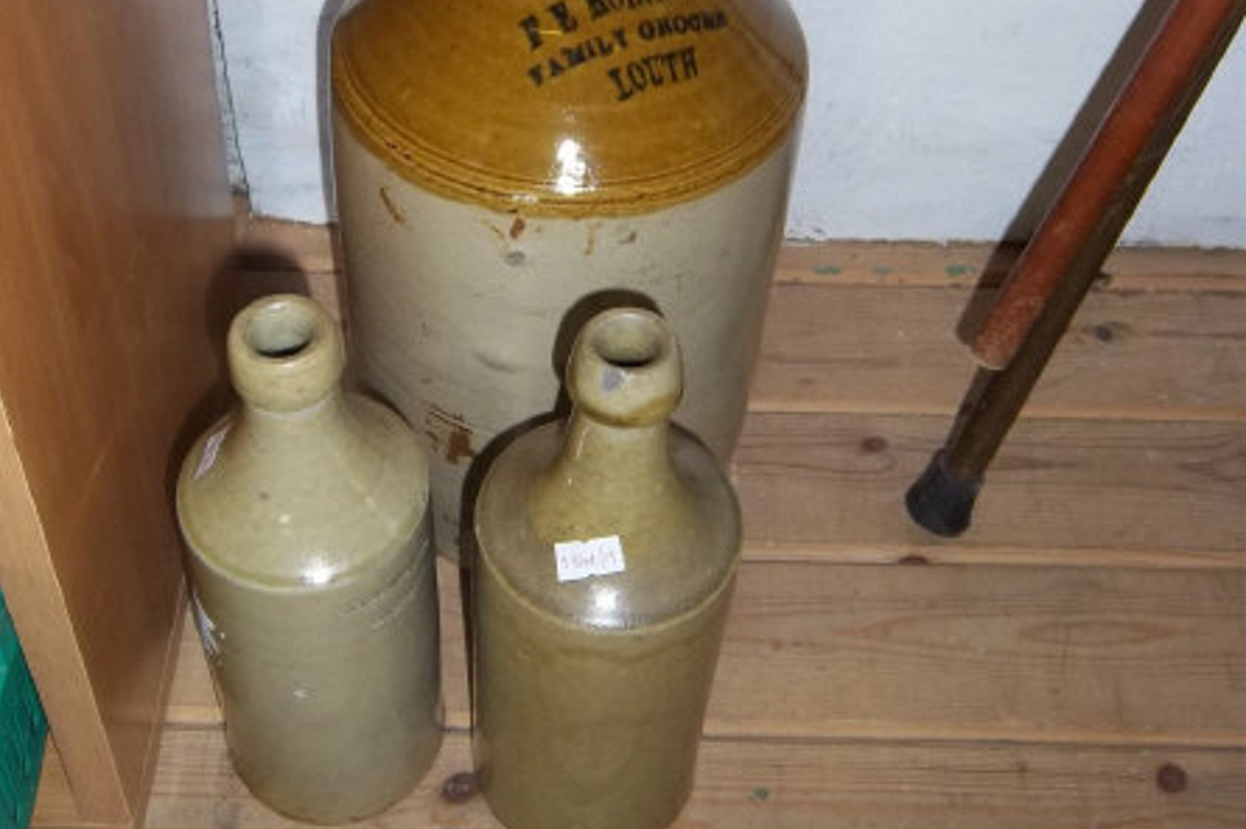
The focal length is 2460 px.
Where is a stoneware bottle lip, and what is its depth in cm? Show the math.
Position in the image: (284, 354)
Opposite edges: (275, 295), (295, 410)
Span in the image = √((295 − 275)² + (410 − 295)²) = 117 px
Physical span ≈ 4.9 cm
Distance = focal length × physical span / span in the image = 2460 × 4.9 / 117 = 103.0 cm
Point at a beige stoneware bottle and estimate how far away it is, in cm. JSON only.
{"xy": [555, 119], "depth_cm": 109.4}
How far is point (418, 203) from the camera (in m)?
1.12
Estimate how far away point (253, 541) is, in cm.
106.6
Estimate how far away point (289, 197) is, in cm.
152.4
